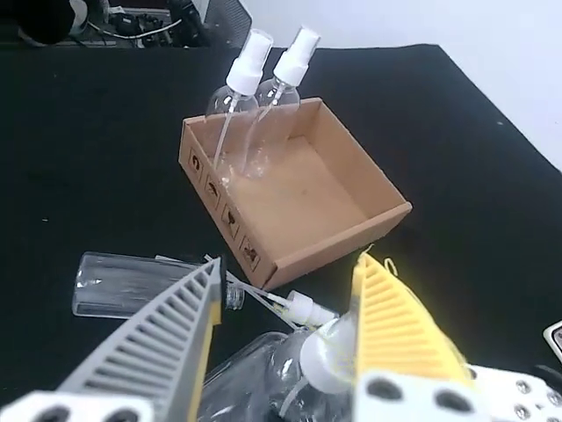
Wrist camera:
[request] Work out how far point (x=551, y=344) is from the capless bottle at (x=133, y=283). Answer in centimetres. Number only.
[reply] 43.1
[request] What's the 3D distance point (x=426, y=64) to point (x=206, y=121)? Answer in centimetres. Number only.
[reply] 50.3
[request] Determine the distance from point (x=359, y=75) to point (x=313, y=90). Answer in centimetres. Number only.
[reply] 10.9
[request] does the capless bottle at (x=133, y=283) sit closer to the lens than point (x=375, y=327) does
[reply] no
